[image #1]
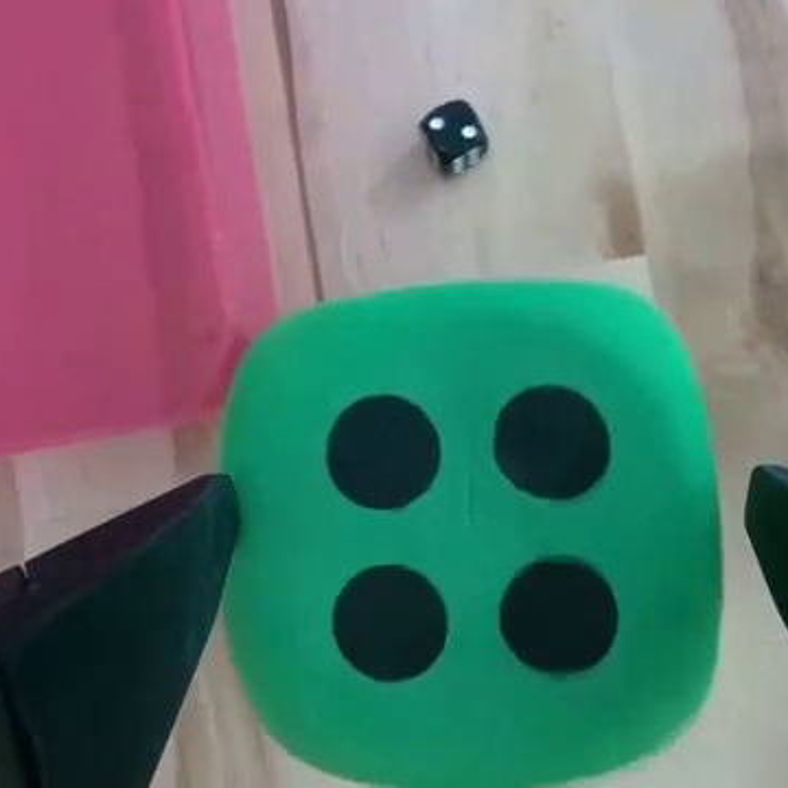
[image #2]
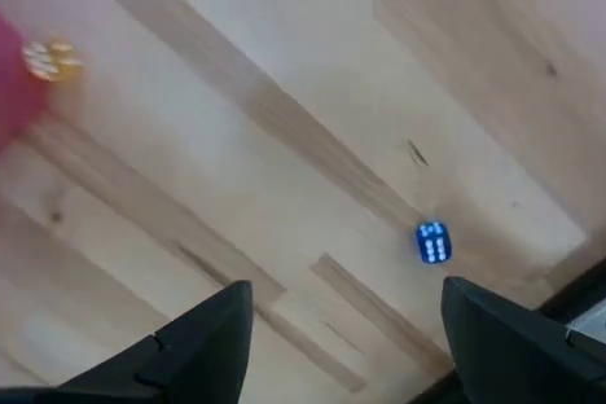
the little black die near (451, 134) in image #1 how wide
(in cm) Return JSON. {"answer_cm": 1.4}
